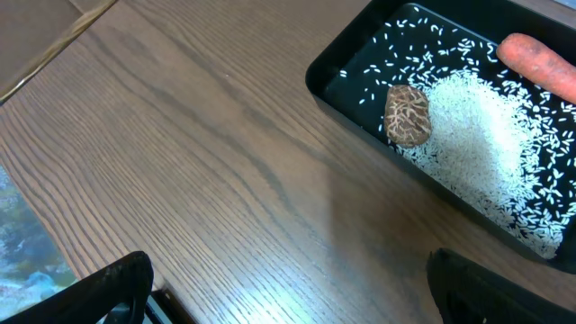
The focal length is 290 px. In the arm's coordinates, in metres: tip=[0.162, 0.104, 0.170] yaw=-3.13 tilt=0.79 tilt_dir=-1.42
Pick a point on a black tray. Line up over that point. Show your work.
Black tray: at (469, 16)
Spot straight below the gripper: (316, 262)
Offset right in the image ≈ 0.163 m
Offset up in the image ≈ 0.239 m
Image right, in the arm's axes = (cos(yaw), sin(yaw)) = (cos(-3.13), sin(-3.13)) = (-1.000, -0.012)
Image up, in the arm's axes = (-sin(yaw), cos(yaw)) = (0.012, -1.000)
Move = offset right × image right + offset up × image up = 0.163 × (-1.000, -0.012) + 0.239 × (0.012, -1.000) = (-0.160, -0.241) m
Goal = tip + move = (0.162, 0.104) + (-0.160, -0.241) = (0.002, -0.137) m
Distance to move = √((-0.160)² + (-0.241)²) = 0.289 m
Lined up before the move (within 0.02 m)? 0.289 ≥ 0.02, so no
